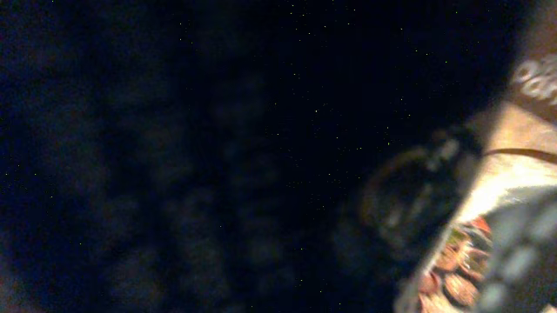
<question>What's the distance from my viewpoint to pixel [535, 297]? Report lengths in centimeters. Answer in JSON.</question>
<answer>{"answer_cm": 19.4}</answer>
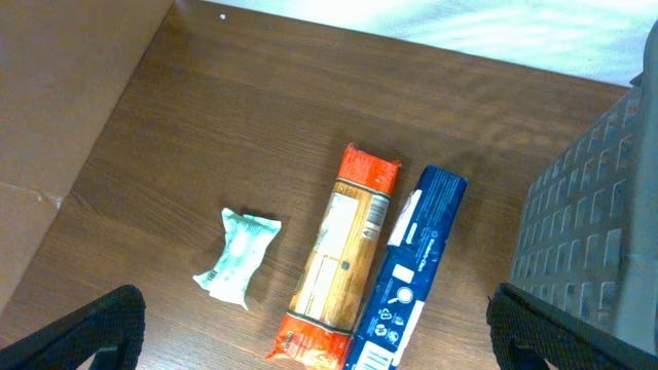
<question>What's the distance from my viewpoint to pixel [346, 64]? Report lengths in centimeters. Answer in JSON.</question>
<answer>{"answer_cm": 54.9}</answer>
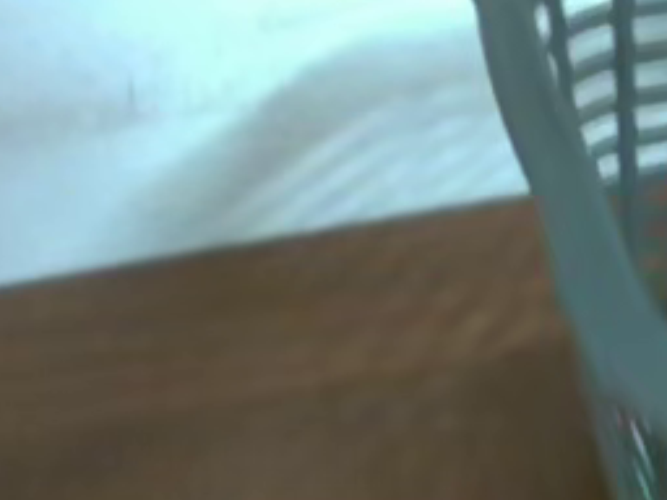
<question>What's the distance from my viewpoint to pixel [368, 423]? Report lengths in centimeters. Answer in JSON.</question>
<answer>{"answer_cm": 50.4}</answer>
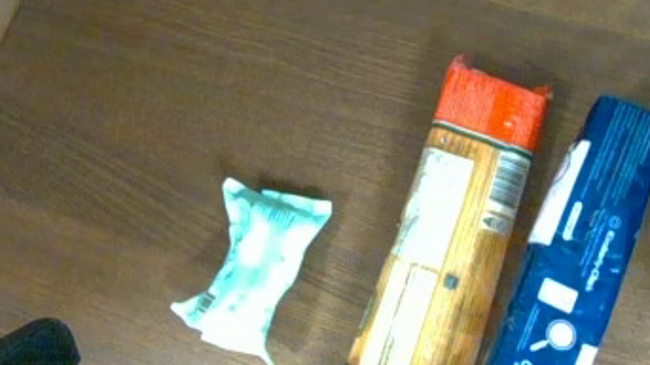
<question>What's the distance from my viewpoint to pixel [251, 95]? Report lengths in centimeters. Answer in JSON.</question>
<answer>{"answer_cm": 52.7}</answer>
